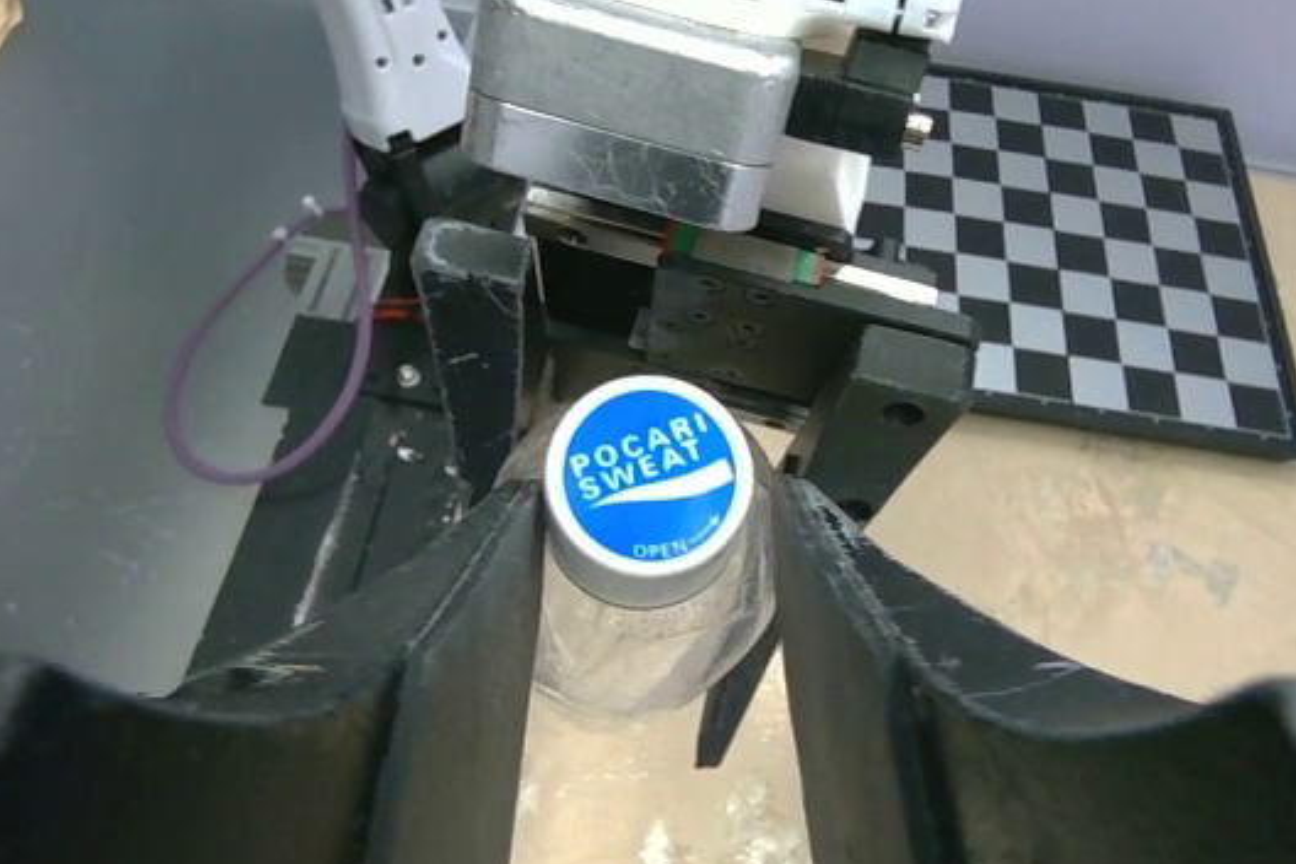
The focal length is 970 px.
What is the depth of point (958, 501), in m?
0.585
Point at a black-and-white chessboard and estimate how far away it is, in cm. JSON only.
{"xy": [1081, 219], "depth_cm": 68.6}
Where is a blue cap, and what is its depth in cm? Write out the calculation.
Position in the image: (651, 477)
Edge pixels: (649, 376), (649, 607)
Span in the image = 607 − 376 = 231 px
Actual span ≈ 3.2 cm
Depth = focal length × actual span / span in the image = 970 × 3.2 / 231 = 13.4 cm
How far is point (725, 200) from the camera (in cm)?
12.7
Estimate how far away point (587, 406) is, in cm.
13.5
